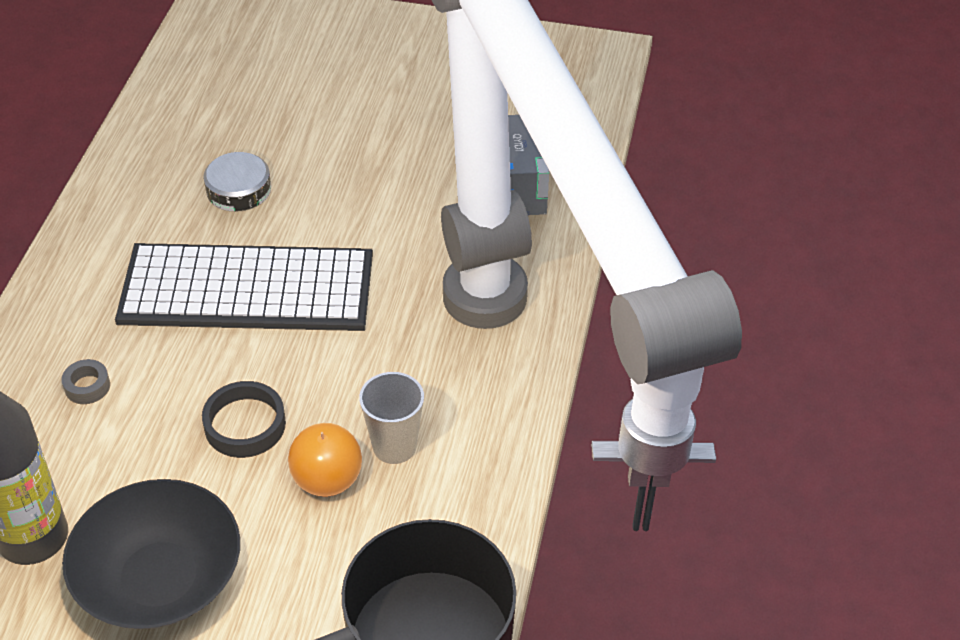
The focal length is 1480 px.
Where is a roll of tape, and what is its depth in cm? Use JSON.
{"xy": [88, 391], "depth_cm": 170.0}
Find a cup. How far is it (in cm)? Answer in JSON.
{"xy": [392, 405], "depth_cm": 166.1}
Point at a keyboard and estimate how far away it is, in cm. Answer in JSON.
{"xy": [246, 287], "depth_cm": 181.3}
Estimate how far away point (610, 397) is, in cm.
294.4
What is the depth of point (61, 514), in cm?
156.7
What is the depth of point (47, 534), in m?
1.547
